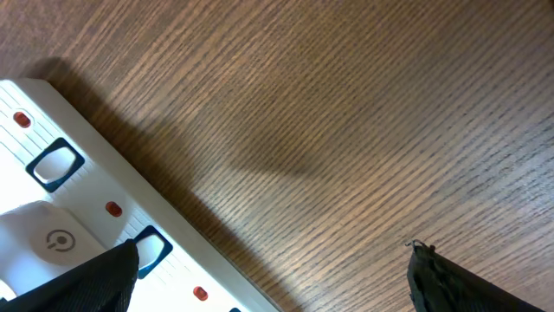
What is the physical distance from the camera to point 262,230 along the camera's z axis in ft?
0.458

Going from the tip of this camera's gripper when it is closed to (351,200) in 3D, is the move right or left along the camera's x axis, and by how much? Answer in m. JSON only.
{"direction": "right", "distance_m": 0.036}

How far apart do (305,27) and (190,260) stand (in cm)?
11.4

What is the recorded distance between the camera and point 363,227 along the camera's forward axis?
5.21 inches

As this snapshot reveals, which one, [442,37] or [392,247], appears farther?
[392,247]

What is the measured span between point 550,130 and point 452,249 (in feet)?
0.208

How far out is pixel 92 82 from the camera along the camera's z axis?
135 mm

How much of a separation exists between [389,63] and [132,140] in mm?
124

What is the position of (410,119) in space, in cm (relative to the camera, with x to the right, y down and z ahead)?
(5.8, -1.5, 11.9)

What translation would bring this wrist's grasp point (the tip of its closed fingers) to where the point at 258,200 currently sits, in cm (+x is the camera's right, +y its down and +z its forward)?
(-0.7, -1.3, 4.2)

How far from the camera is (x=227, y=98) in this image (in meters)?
0.128

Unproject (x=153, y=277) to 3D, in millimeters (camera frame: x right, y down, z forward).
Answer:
(-54, 55, 126)

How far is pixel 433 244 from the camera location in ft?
0.425

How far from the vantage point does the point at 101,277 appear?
0.075 m

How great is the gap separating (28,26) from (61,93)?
33 millimetres

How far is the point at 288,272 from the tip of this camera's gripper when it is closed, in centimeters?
5.4

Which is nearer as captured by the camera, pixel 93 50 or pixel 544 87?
pixel 544 87

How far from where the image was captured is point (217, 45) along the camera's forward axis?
124 mm

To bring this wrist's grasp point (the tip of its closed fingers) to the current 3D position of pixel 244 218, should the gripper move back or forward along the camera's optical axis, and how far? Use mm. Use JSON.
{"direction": "forward", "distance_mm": 45}

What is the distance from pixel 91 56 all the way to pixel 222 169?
0.082 m

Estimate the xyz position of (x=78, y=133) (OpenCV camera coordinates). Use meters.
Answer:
(-0.088, -0.010, 0.125)

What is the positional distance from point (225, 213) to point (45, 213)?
71 mm

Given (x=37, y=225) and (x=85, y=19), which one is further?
(x=85, y=19)

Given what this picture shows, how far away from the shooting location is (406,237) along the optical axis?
0.428 ft

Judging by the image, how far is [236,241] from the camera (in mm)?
143
